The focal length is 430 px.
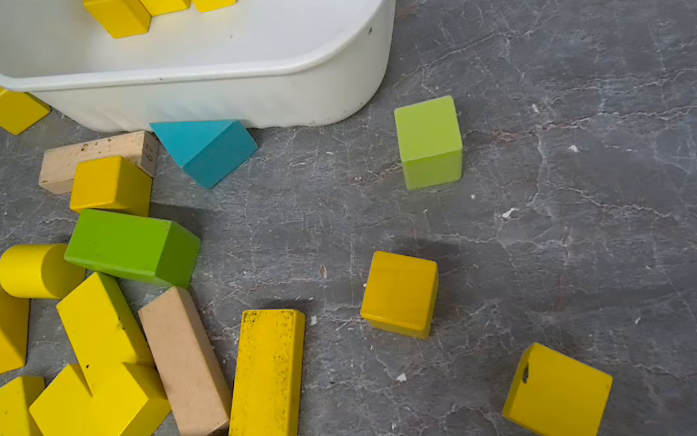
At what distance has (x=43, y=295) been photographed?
0.810 feet

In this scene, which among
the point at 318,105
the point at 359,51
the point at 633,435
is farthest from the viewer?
the point at 318,105

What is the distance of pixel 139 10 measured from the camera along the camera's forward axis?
322mm

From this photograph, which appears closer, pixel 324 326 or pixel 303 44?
pixel 324 326

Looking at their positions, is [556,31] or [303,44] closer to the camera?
[556,31]

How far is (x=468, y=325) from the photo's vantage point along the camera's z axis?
20.7cm

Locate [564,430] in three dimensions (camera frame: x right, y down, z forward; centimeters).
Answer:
(8.2, 7.5, 15.6)

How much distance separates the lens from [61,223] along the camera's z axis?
287 mm

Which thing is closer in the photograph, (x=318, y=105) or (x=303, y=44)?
(x=318, y=105)

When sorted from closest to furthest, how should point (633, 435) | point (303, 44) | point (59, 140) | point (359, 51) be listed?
point (633, 435), point (359, 51), point (303, 44), point (59, 140)

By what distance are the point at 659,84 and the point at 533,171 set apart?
0.262 feet

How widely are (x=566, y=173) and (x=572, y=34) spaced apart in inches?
3.30

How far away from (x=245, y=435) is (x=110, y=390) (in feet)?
0.23

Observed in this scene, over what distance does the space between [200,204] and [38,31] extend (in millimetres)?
162

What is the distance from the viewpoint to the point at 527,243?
0.21 metres

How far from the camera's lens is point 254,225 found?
253 mm

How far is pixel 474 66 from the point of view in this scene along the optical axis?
0.850 feet

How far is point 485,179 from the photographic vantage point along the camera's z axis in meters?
0.23

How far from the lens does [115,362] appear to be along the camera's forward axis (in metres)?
0.22

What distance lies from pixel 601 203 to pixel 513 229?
0.145ft

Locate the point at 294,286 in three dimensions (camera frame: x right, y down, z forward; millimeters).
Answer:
(-30, 35, 234)

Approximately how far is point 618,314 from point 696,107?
0.368 feet

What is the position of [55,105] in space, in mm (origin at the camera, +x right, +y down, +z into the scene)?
(-173, -61, 264)
